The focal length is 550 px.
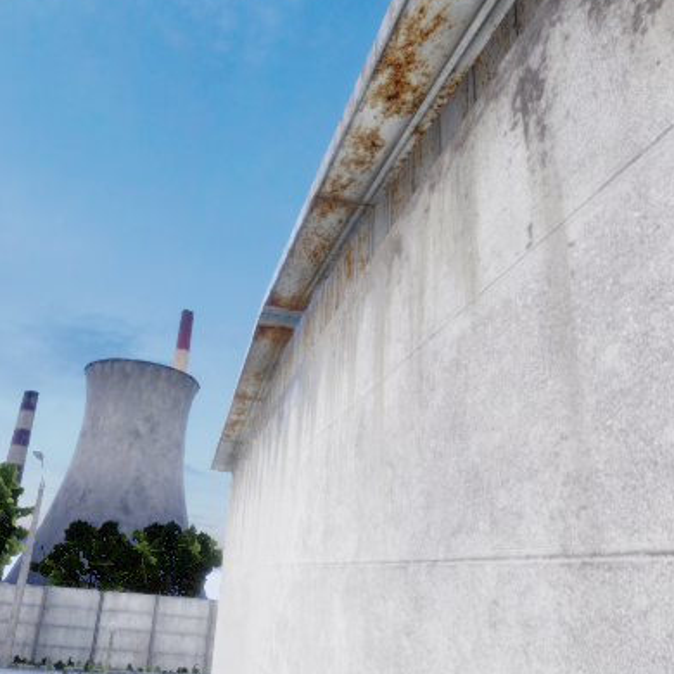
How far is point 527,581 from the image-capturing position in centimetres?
235

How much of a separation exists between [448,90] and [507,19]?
24.9 inches

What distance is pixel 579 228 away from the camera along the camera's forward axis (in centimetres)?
249

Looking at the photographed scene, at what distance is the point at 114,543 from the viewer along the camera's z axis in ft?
99.4

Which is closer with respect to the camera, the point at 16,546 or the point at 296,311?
the point at 296,311

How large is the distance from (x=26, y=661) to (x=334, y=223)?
1145 inches

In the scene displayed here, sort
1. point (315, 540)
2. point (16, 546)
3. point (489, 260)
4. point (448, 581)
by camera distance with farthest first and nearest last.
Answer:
point (16, 546) > point (315, 540) > point (489, 260) > point (448, 581)

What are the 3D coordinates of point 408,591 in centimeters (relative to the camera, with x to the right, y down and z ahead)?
(43, 158, 337)

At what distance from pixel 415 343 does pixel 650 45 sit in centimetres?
206

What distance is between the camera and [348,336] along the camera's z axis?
18.5 feet

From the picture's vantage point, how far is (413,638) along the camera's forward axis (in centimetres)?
320

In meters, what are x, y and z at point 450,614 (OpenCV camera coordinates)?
(0.58, 1.46, 2.88)

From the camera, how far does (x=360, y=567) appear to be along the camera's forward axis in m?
4.23

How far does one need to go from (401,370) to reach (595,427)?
1.99m

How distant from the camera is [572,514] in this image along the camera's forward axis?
2192 mm

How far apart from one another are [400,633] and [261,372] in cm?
687

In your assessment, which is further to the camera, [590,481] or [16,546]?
[16,546]

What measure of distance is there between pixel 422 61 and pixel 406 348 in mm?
1852

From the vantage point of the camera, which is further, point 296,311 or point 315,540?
point 296,311

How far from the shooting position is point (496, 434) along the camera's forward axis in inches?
110

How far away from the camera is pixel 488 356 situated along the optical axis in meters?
2.99

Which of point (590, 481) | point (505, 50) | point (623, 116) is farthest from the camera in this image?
point (505, 50)

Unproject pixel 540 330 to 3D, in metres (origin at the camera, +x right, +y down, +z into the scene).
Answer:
(0.88, -0.01, 2.62)
